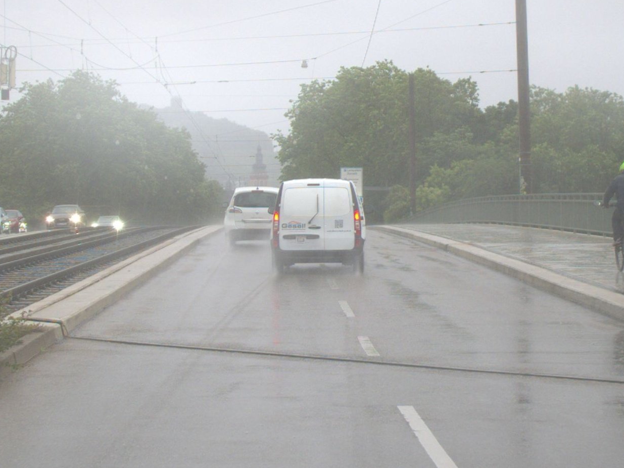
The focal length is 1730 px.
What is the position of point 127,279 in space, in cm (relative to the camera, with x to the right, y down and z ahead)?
(-308, 75, 2886)

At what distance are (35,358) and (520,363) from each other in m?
4.50

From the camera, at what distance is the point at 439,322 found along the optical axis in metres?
21.6

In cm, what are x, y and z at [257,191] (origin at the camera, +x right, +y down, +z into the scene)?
(-144, -112, 4630)

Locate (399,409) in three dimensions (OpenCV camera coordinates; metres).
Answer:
(0.66, 1.31, 13.00)

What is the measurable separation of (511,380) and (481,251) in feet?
80.0

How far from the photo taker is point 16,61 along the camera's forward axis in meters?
65.6

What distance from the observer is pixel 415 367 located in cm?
1599

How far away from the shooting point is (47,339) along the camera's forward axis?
55.8ft

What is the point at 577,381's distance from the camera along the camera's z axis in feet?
48.2

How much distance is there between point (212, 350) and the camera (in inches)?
700

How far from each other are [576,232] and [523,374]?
1556 inches

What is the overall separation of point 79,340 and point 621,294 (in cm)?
848

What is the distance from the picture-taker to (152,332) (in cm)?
1968

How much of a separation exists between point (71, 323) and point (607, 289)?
933 cm

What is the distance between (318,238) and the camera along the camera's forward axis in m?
31.4

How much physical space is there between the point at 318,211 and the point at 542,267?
4.29 metres

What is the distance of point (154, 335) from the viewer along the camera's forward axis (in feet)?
65.1
